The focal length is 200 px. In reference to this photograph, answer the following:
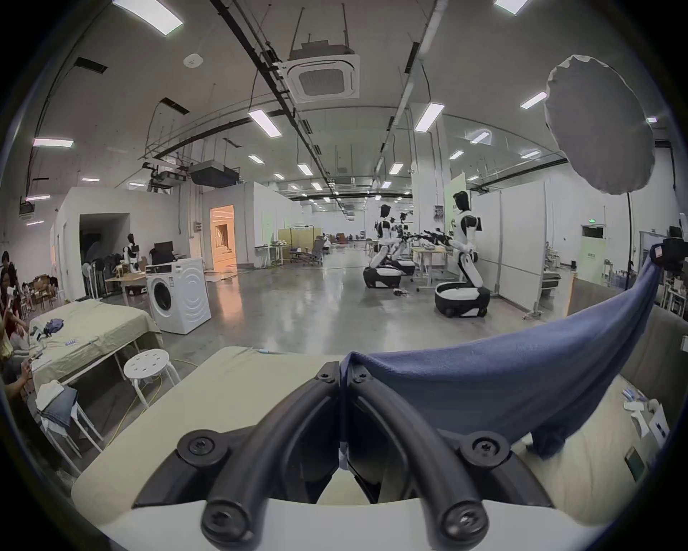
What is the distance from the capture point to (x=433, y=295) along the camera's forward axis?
10.863 ft

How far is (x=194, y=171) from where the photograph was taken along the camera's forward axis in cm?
452.2

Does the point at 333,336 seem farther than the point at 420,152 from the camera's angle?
No

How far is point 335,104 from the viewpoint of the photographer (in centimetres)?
472.4

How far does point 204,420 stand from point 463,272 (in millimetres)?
2833

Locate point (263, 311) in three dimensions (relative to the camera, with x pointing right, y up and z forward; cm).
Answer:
(-121.3, -52.5, 286.7)

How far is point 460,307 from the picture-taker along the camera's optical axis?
222.2 centimetres

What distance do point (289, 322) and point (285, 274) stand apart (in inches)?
135.60

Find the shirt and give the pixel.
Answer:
[502,373]

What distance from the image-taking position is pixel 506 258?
2587 mm

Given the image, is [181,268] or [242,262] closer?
[181,268]

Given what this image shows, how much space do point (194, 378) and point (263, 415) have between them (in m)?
0.400

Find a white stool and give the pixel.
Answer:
[148, 367]

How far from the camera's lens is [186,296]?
1913mm

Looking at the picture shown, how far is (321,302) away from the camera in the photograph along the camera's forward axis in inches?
128.85

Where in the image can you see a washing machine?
[178, 297]

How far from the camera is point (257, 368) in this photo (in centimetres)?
77.1

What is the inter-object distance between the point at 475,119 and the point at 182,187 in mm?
10496

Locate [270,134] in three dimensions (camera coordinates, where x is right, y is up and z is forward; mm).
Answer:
(-1679, 3216, 3685)
